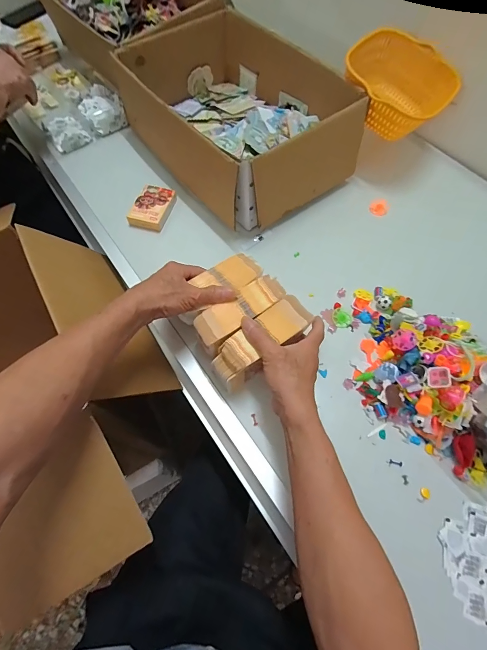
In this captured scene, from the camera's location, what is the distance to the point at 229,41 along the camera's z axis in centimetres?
78.1

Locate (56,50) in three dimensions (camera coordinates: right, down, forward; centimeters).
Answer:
(-52.2, -76.7, 93.2)

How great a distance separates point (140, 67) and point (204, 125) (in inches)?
6.54

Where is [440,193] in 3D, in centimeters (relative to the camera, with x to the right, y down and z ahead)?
(41.5, -27.5, 68.9)

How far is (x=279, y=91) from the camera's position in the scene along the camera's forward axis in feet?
2.464

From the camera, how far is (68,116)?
0.802 meters

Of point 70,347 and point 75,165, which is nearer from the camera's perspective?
point 70,347

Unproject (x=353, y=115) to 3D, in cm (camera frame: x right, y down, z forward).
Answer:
(19.1, -36.2, 57.1)

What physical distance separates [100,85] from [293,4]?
2.000 ft

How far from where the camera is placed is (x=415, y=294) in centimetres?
69.2

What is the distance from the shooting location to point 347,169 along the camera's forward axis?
0.664m

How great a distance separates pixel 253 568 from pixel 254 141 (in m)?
1.119

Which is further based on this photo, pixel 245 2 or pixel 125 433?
pixel 245 2

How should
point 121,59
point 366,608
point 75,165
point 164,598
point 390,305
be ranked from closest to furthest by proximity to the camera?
point 366,608, point 164,598, point 390,305, point 121,59, point 75,165

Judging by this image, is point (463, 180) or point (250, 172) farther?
point (463, 180)

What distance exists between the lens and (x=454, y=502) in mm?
414

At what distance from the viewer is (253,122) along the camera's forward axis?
2.180 ft

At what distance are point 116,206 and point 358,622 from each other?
822mm

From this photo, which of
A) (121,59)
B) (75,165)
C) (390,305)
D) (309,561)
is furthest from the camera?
(75,165)

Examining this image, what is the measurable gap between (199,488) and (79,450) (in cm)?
25.5

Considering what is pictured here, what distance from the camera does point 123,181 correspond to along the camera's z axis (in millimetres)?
779

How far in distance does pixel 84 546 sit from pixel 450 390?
19.43 inches

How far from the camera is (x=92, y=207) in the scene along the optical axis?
70.4cm
